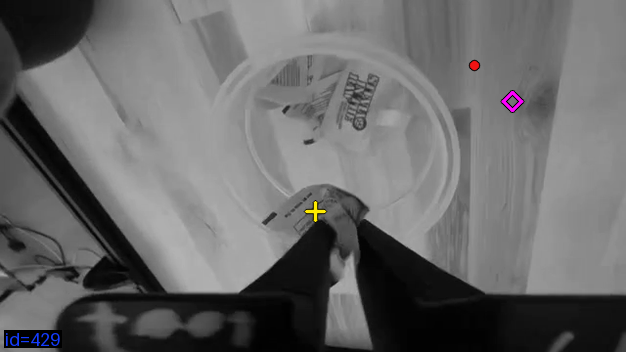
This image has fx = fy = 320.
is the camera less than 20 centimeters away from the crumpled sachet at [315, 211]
yes

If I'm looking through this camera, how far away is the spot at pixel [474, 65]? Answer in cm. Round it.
It's about 18 centimeters away.

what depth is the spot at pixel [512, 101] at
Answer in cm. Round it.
It's 18 centimeters away.

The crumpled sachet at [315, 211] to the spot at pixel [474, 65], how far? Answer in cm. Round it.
About 14 centimeters.

